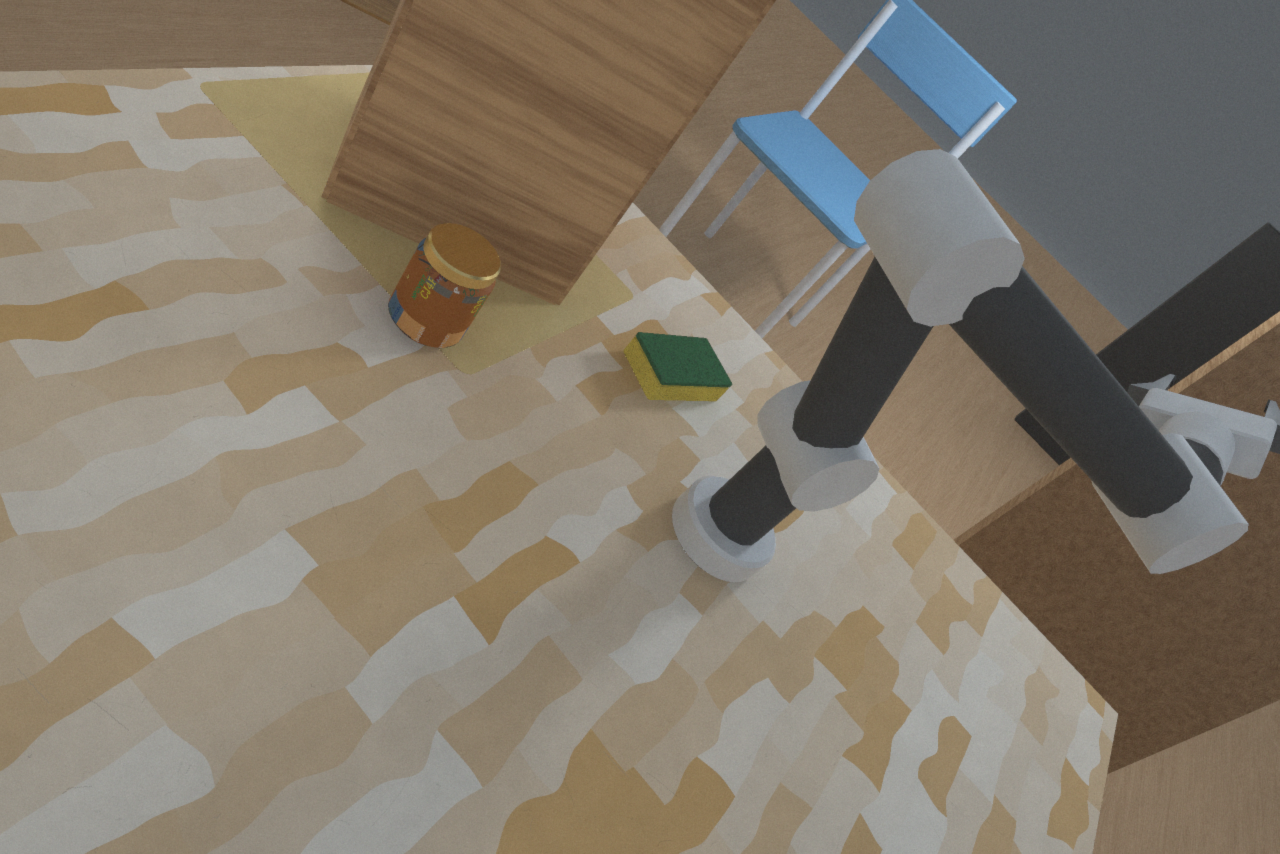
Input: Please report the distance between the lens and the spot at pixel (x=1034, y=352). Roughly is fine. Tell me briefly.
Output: Roughly 636 millimeters from the viewpoint.
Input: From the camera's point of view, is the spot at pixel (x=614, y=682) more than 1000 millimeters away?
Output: Nope.
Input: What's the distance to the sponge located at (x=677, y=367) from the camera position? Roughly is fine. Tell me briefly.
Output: It's 993 millimeters away.
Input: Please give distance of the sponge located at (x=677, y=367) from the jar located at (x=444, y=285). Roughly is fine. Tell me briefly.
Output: Close to 300 millimeters.
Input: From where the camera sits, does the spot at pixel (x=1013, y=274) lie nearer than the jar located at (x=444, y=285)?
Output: Yep.
